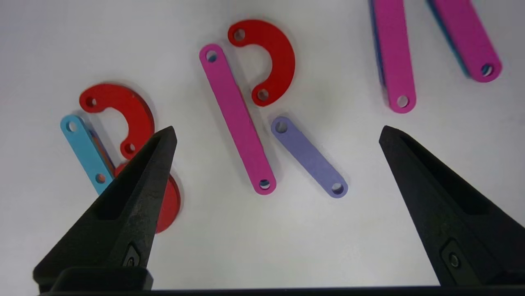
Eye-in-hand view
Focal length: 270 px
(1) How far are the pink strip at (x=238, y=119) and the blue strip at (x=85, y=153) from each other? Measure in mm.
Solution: 138 mm
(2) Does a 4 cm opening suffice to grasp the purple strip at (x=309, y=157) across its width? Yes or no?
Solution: yes
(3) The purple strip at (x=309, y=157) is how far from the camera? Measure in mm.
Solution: 223 mm
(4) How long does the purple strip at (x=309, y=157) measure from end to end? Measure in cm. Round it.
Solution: 9 cm
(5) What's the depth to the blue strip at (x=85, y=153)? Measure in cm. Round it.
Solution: 23 cm
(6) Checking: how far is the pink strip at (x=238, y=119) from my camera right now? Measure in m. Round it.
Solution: 0.22 m
